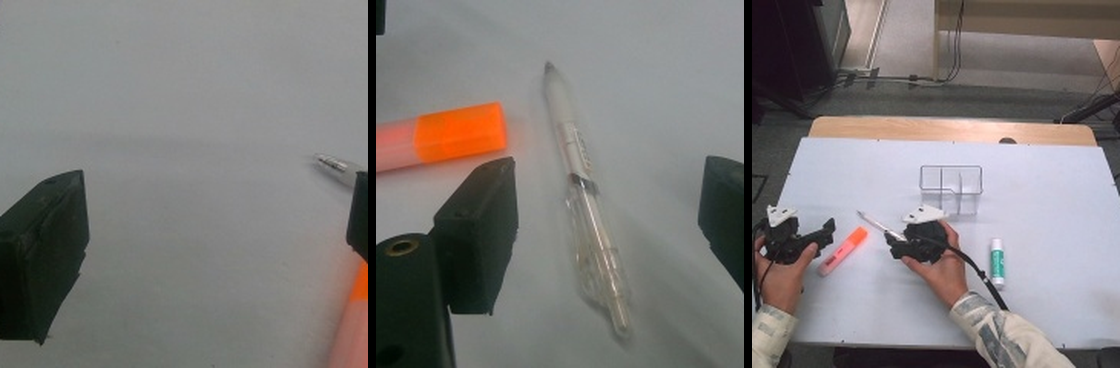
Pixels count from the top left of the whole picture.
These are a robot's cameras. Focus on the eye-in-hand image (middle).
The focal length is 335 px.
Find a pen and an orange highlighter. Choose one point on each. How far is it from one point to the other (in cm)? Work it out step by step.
Pen: at (586, 199), depth: about 14.5 cm
Orange highlighter: at (382, 144), depth: about 15.0 cm
Difference in the image plane: about 9.6 cm
Depth difference = 15.0 - 14.5 = 0.5 cm
Distance = sqrt(difference in the image plane^2 + depth difference^2) = sqrt(9.6^2 + 0.5^2) = 9.6 cm
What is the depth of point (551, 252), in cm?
13.2
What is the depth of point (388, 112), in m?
0.187
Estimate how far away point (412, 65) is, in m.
0.212
